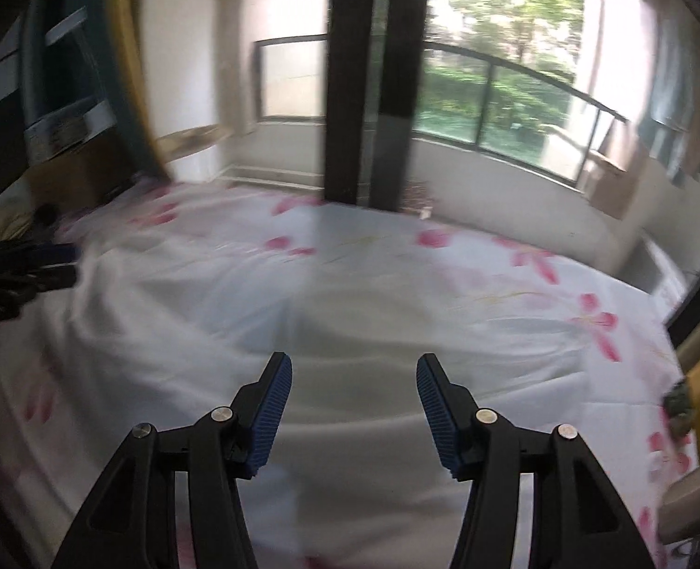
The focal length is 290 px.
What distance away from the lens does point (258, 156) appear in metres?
1.751

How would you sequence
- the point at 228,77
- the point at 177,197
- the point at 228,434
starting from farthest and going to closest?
the point at 228,77 → the point at 177,197 → the point at 228,434

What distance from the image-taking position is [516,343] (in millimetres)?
221

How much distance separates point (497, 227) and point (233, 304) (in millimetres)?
1712

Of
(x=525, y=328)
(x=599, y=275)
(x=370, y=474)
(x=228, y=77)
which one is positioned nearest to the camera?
(x=370, y=474)

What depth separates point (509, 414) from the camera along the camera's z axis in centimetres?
17.4

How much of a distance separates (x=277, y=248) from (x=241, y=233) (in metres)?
0.060

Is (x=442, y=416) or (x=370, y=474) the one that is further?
(x=370, y=474)

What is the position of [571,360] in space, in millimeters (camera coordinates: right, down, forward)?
(205, 69, 202)

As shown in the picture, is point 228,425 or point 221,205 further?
point 221,205

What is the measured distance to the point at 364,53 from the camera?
0.274 meters

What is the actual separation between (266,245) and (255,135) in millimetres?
1726

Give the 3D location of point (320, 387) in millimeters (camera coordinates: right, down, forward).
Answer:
(-21, 73, 195)

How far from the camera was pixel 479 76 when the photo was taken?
115.4cm

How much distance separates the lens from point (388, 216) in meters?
0.366

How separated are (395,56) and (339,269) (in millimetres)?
278

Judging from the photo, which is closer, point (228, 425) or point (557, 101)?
point (228, 425)

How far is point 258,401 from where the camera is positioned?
3.40 inches

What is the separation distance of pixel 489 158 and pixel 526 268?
4.563 ft

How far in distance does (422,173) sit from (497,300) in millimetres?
1464

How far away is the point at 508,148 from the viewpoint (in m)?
1.378

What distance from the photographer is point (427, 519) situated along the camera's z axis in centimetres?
12.5

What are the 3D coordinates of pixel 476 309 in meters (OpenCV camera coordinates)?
(0.118, 0.023, 0.251)
